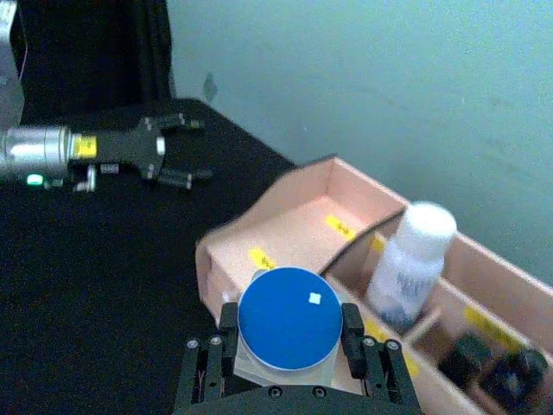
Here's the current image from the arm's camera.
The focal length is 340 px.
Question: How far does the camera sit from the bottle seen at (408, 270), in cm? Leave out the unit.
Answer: 24.0

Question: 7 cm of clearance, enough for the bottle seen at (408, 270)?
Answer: Yes.

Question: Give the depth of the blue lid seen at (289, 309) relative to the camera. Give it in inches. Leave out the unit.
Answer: 6.1

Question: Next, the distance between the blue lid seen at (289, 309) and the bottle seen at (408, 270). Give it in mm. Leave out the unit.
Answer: 122

